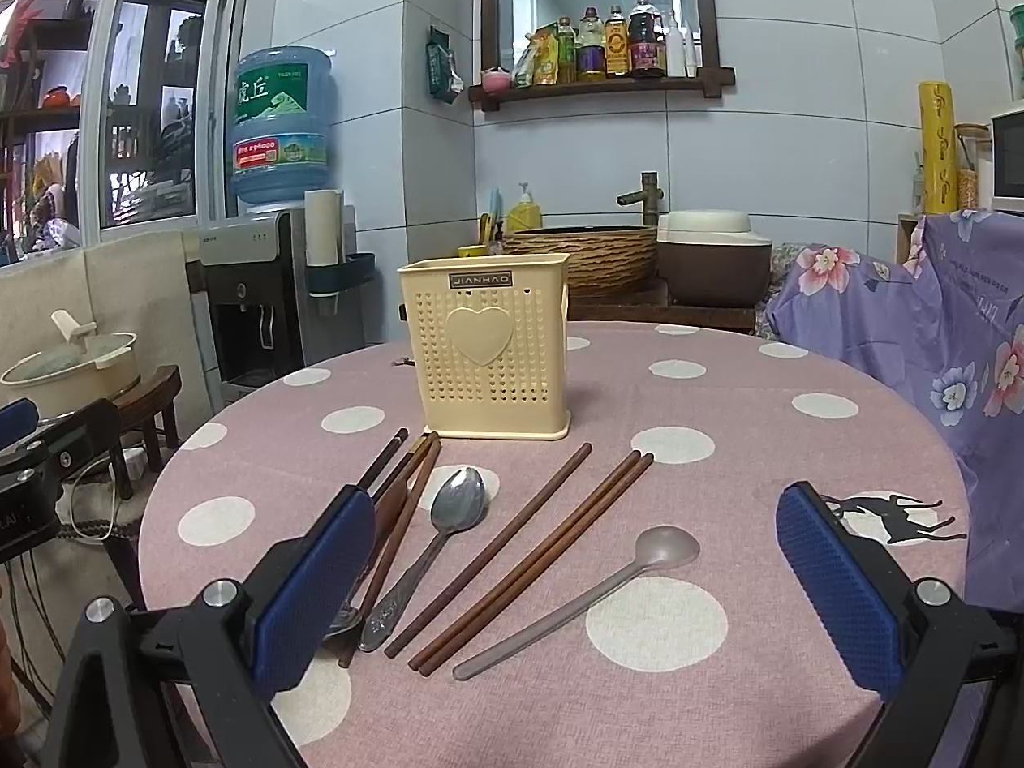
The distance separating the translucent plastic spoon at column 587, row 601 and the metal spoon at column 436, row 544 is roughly 0.103 metres.
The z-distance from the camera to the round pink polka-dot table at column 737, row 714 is 0.159 metres.
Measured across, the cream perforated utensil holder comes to 0.133 metres.
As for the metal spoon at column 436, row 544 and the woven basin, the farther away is the woven basin.
